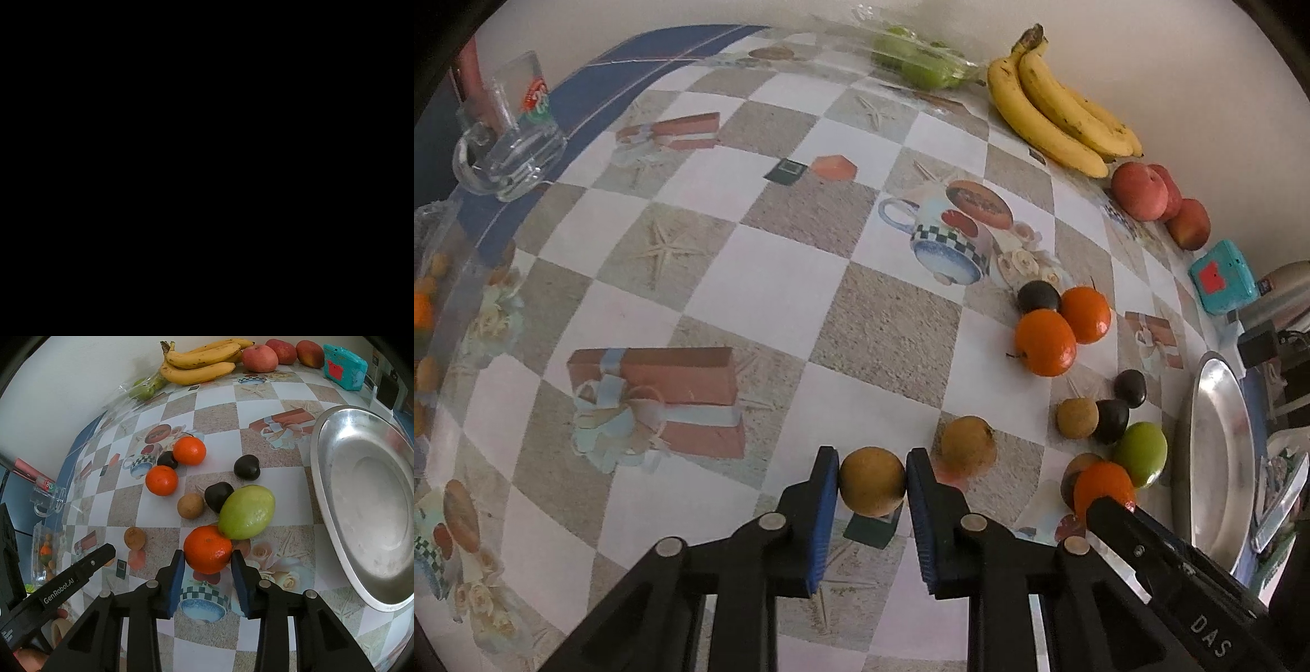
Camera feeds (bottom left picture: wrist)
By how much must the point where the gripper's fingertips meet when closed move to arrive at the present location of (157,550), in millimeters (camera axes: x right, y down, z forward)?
(-55, 3, 36)

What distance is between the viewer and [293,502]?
0.434ft

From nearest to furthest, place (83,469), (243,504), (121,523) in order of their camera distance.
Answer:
(243,504), (121,523), (83,469)

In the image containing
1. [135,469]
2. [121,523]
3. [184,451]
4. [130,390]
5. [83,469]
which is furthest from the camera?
[83,469]

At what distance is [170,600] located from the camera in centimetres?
6.8

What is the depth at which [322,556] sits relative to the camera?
10.9 centimetres

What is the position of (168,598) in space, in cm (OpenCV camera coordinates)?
(-1.8, 4.1, 6.7)

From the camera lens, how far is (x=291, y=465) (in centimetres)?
14.2

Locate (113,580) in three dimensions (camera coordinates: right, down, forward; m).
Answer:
(-0.127, 0.091, 0.175)

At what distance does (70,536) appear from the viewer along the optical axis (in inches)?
9.83

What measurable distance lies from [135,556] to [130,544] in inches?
0.93

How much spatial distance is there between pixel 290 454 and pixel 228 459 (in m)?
0.069

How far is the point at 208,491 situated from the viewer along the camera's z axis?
142 mm

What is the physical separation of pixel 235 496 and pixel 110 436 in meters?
0.347

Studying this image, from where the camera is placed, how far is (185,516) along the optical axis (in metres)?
0.150

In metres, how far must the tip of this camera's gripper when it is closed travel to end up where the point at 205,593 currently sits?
0.037

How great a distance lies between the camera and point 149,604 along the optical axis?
0.197ft

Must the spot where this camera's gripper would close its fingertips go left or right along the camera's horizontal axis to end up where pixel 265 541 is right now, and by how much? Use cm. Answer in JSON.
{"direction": "right", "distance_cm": 5.1}

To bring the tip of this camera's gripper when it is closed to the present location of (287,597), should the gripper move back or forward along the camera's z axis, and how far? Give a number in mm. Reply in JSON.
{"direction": "back", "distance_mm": 64}

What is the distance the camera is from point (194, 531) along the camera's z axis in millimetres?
122

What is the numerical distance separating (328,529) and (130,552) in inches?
8.05

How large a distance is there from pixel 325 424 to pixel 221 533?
155 mm

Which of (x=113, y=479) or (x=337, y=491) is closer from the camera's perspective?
(x=337, y=491)

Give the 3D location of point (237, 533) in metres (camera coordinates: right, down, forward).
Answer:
(0.022, 0.014, 0.110)

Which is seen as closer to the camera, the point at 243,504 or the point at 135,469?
the point at 243,504

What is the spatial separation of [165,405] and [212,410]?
0.387ft

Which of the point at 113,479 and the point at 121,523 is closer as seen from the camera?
the point at 121,523
